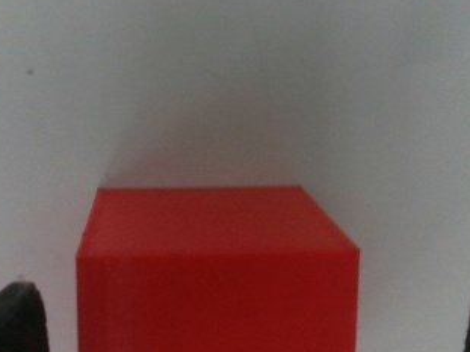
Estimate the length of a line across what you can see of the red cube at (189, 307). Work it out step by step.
Actual size ≈ 5.1 cm
Opposite edges: (77, 307), (357, 307)
Size in pixels = 357 - 77 = 280 px
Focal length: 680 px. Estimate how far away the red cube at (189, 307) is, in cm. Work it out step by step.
Distance from the camera = focal length * actual size / size in pixels = 680 * 5.1 / 280 = 12.4 cm
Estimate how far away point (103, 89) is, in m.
0.160
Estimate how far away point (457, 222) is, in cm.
17.6
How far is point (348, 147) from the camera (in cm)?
16.9
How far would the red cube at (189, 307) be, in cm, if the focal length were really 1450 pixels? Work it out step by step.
Distance from the camera = focal length * actual size / size in pixels = 1450 * 5.1 / 280 = 26.4 cm
